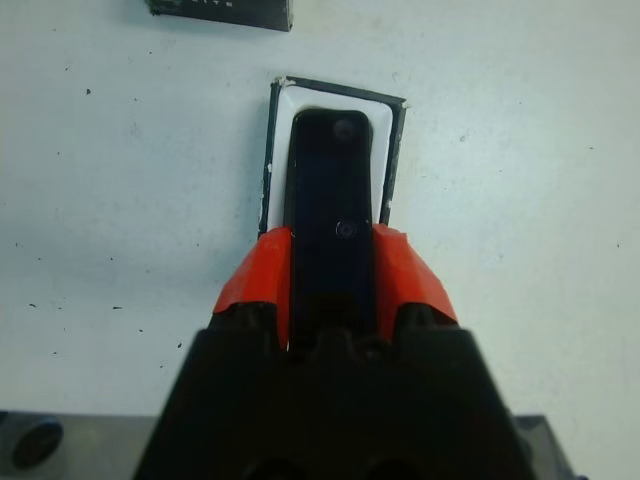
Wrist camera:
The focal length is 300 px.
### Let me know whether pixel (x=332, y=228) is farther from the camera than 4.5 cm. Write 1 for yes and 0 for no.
1

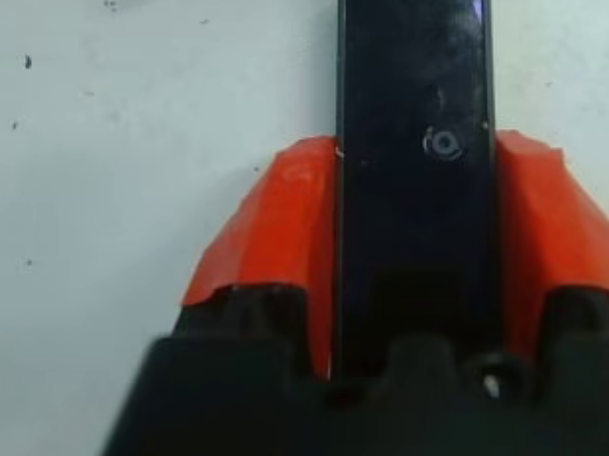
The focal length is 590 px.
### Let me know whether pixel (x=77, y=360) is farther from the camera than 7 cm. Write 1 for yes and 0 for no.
1

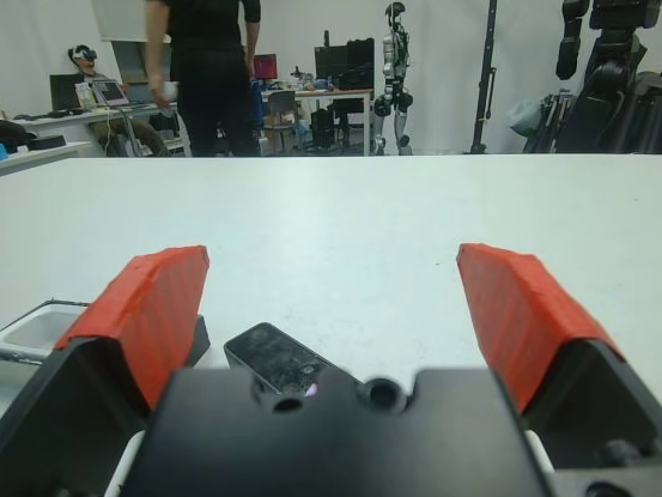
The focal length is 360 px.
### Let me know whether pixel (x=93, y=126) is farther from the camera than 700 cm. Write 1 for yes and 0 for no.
0

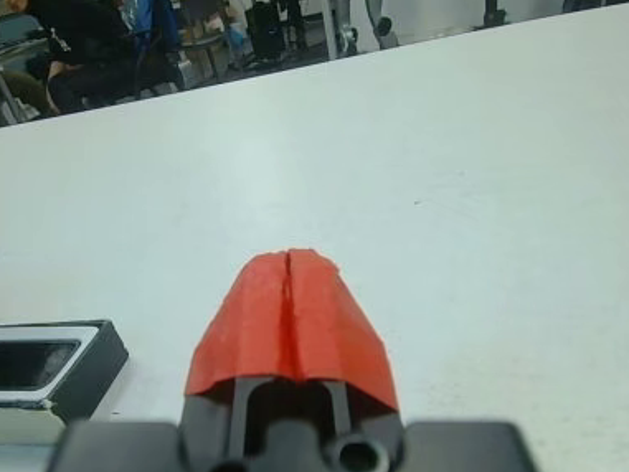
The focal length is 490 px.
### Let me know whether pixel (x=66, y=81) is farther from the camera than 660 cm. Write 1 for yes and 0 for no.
0

